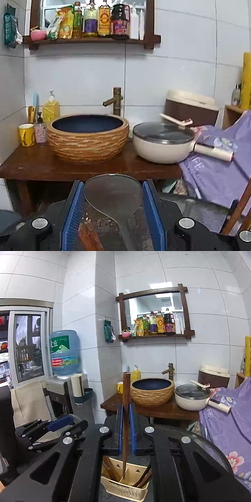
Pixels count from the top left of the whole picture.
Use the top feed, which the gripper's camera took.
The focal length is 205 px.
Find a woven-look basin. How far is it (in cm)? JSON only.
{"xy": [88, 137], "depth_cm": 78.1}
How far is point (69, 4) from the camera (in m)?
1.002
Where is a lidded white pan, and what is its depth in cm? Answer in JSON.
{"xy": [162, 142], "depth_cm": 79.3}
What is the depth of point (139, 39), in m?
1.019
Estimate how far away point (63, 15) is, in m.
0.944
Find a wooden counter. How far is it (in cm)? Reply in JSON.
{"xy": [35, 161], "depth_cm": 87.0}
